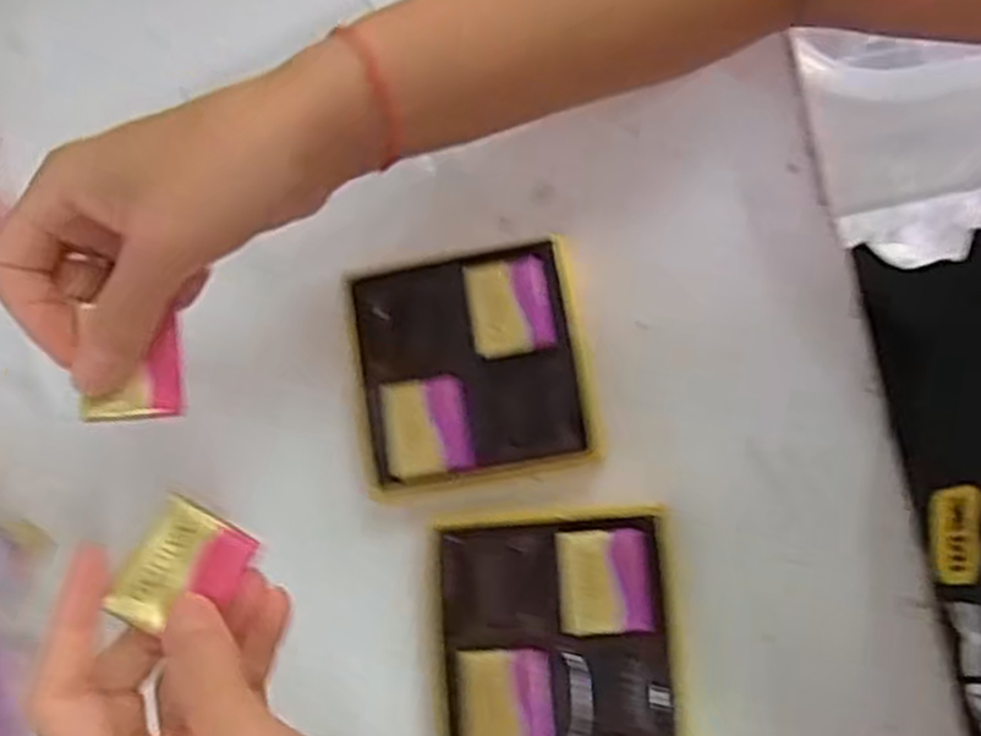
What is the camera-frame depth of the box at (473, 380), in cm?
38.8
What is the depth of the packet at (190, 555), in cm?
28.2
